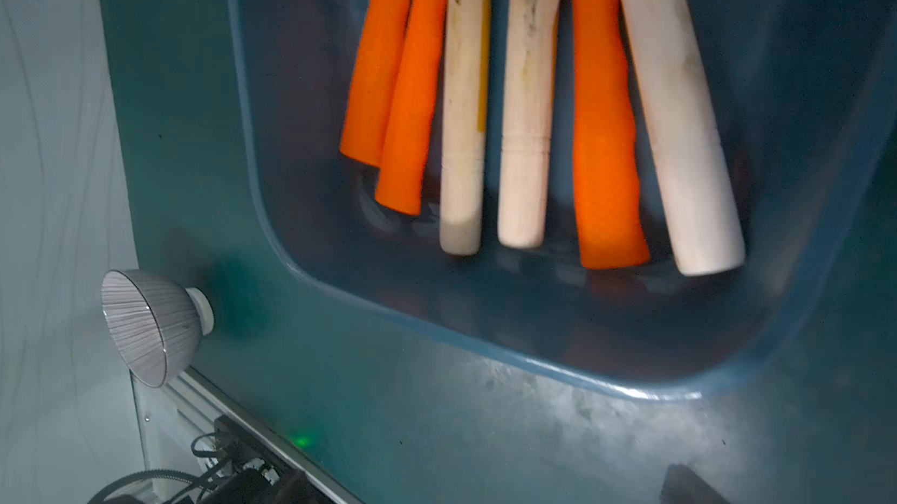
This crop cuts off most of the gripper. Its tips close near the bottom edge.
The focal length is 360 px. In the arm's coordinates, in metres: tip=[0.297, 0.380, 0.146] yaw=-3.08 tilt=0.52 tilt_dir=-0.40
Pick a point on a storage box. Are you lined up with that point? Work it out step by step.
Storage box: pixel (513, 352)
Spot straight below the gripper: (580, 333)
Error right in the image ≈ -0.012 m
Error up in the image ≈ 0.014 m (measured in the arm's xy plane; from this camera angle, the point appears below the landing spot)
Image right, in the arm's axes = (cos(yaw), sin(yaw)) = (cos(-3.08), sin(-3.08)) = (-0.998, -0.062)
Image up, in the arm's axes = (-sin(yaw), cos(yaw)) = (0.062, -0.998)
Move = error right * image right + error up * image up = -0.012 * (-0.998, -0.062) + 0.014 * (0.062, -0.998) = (0.013, -0.013) m
Target = tip + move = (0.297, 0.380) + (0.013, -0.013) = (0.310, 0.367) m
Length of the move = sqrt(0.013^2 + (-0.013)^2) = 0.018 m
Lined up (within 0.02 m)? 0.018 < 0.02, so yes
